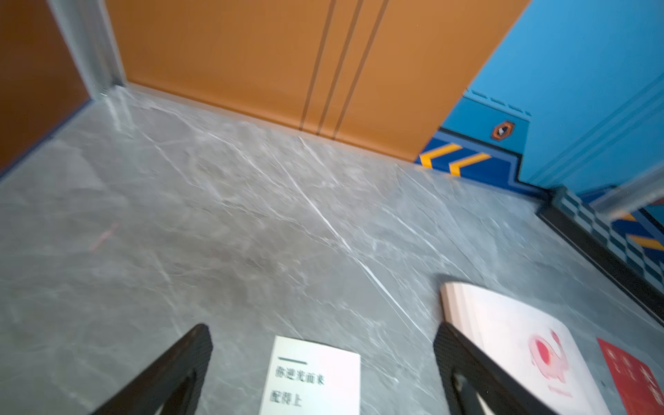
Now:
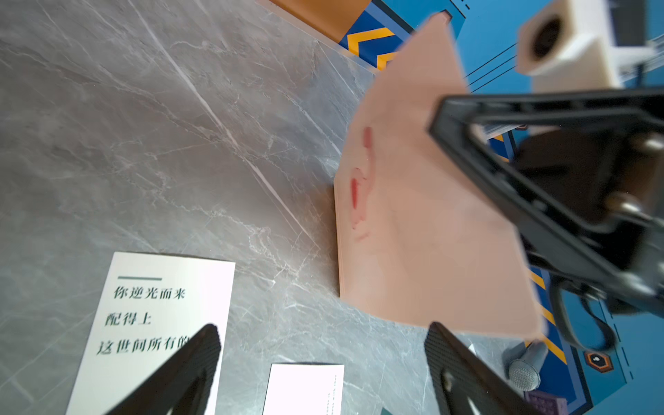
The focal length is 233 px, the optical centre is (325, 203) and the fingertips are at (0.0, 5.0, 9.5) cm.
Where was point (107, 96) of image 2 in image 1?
[273, 224]
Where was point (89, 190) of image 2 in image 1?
[263, 287]
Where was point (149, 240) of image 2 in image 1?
[297, 328]
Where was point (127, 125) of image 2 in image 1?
[283, 241]
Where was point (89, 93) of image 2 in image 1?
[265, 224]
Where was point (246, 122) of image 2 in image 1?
[354, 231]
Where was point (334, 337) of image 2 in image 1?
out of view
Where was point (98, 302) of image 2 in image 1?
[265, 379]
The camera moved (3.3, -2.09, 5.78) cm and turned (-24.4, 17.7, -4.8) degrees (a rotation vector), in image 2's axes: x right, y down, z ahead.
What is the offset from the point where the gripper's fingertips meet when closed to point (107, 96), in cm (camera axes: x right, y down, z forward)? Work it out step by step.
Same point in image 1: (273, 224)
Lens distortion: small
Corrected for the turn = (273, 224) rotated by (24.4, -17.7, 4.8) degrees = (184, 108)
Parallax in x = 184 - 107 = 77 px
Pixels from centre = 184 - 325 = -141 px
Depth = (focal length * move right - pixels from centre * move ahead) / parallax = (233 * 3.3 - (-141) * 5.78) / 77 = (768.9 - (-814.98)) / 77 = 1583.88 / 77 = 20.6 cm
Right of the camera ~ -19.3 cm
Down from the camera ~ -8.9 cm
Offset = (right, down, depth) - fingertips = (-19.3, -8.9, 20.6) - (0.0, 5.0, 9.5) = (-19.3, -13.9, 11.1) cm
Between the fingers? no
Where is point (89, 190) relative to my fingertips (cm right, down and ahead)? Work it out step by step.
Same point in image 1: (263, 287)
Lens distortion: small
Corrected for the turn = (263, 287) rotated by (24.4, -17.7, 4.8) degrees = (178, 179)
Parallax in x = 178 - 89 = 89 px
Pixels from centre = 178 - 325 = -147 px
Depth = (focal length * move right - pixels from centre * move ahead) / parallax = (233 * 3.3 - (-147) * 5.78) / 89 = (768.9 - (-849.66)) / 89 = 1618.56 / 89 = 18.2 cm
Right of the camera = (x - centre x) * depth / focal length = (89 - 325) * 18.2 / 233 = -18.4 cm
Down from the camera = (y - centre y) * depth / focal length = (190 - 203) * 18.2 / 233 = -1.0 cm
Offset = (right, down, depth) - fingertips = (-18.4, -1.0, 18.2) - (0.0, 5.0, 9.5) = (-18.4, -6.0, 8.7) cm
Between the fingers? no
